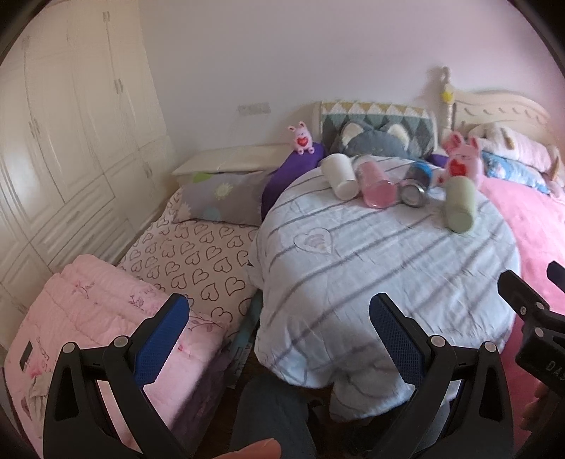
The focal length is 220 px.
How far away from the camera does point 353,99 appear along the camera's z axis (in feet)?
3.629

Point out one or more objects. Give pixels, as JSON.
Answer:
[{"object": "folded pink quilt", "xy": [88, 317]}]

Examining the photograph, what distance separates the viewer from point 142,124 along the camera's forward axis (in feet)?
4.768

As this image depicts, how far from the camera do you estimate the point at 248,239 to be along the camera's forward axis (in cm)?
103.6

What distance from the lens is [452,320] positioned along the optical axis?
19.4 centimetres

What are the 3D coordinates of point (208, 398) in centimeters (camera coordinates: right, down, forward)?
(-21.7, 51.7, 50.5)

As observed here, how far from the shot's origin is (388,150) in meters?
0.912

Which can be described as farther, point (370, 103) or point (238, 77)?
point (238, 77)

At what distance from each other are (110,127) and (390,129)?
1912 mm

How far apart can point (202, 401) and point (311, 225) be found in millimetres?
597

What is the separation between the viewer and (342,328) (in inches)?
9.59

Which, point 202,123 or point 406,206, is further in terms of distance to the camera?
point 202,123

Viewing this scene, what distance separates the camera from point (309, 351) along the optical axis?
288mm

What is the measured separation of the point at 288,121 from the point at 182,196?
876 mm

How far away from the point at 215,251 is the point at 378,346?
89.9 cm

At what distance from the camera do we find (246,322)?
790mm

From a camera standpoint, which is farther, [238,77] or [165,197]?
[165,197]

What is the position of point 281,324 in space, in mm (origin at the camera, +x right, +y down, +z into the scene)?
(6, 138, 306)
